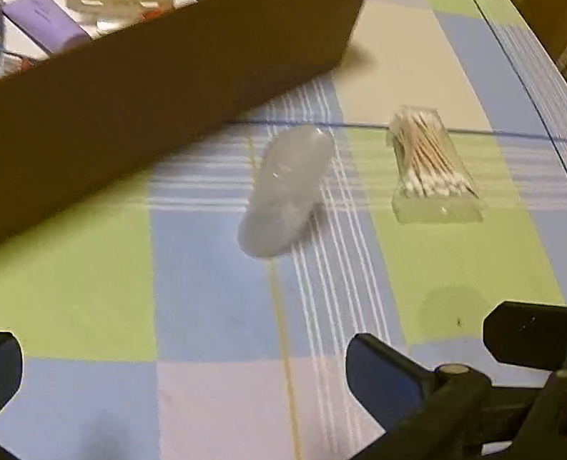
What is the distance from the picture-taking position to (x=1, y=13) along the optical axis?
36.3cm

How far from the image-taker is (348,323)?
0.309 m

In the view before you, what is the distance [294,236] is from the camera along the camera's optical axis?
333mm

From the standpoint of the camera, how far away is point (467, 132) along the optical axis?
429 millimetres

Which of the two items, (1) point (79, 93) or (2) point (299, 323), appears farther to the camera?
(2) point (299, 323)

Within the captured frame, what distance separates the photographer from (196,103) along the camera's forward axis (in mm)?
319

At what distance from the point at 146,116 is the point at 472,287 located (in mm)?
238

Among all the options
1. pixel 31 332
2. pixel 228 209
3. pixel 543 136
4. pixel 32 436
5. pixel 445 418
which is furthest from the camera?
pixel 543 136

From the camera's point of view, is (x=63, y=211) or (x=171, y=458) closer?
(x=171, y=458)

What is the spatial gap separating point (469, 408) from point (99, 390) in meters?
0.214

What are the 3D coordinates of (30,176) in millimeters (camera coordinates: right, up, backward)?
(-131, 28, -253)

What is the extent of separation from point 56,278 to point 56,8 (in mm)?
227

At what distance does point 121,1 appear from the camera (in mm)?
369

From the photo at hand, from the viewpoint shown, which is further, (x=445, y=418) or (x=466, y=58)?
(x=466, y=58)

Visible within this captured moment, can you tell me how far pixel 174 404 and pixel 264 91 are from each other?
0.224 m

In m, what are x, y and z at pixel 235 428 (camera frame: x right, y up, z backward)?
(-0.022, -0.102, -0.259)

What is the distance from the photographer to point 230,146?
0.361m

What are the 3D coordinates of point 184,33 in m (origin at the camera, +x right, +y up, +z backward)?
(-0.049, 0.102, -0.260)

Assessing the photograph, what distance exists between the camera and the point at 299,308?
1.004 feet

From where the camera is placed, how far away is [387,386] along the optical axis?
118 mm

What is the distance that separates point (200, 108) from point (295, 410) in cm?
19.0

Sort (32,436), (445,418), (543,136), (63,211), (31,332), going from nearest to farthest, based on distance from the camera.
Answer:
(445,418) < (32,436) < (31,332) < (63,211) < (543,136)

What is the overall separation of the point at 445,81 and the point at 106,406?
0.390 metres
